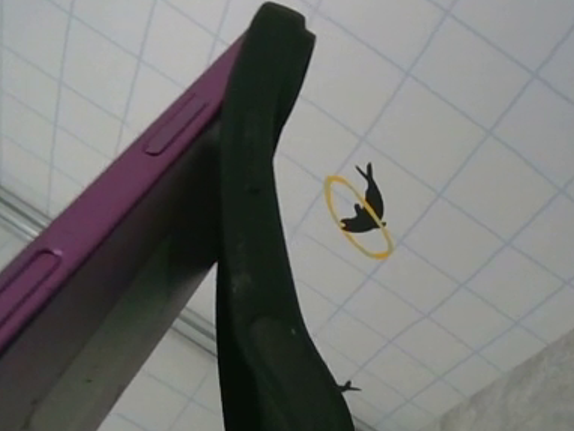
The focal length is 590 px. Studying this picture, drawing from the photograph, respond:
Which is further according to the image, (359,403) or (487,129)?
(359,403)

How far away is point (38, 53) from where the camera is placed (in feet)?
2.225

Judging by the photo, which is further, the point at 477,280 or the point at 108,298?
the point at 477,280

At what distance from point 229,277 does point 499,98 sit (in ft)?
1.456

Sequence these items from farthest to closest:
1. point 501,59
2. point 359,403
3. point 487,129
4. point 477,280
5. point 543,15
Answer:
point 359,403, point 477,280, point 487,129, point 501,59, point 543,15

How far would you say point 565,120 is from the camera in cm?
46.3

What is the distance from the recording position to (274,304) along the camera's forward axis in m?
0.084

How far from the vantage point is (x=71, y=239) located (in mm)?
85

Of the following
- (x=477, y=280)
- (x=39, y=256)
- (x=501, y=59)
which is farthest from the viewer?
(x=477, y=280)

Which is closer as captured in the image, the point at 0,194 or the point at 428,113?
the point at 428,113

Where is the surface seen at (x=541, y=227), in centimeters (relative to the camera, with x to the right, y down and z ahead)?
(23.4, 1.1, 52.5)

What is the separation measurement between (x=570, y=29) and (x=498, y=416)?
38.0 cm

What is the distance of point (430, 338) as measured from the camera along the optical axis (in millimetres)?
671

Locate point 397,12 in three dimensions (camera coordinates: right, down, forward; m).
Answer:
(0.089, -0.161, 0.479)

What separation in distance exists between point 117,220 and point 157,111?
0.584 m

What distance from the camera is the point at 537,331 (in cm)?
59.4

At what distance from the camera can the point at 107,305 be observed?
9.8cm

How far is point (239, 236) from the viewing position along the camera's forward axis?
90 millimetres

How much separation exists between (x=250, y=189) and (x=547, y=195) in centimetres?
47.3

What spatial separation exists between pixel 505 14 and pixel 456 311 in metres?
0.318

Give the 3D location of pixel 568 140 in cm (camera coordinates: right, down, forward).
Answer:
(23.1, -6.2, 47.0)

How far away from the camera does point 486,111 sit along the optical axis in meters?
0.489

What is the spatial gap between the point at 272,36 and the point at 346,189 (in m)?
0.485
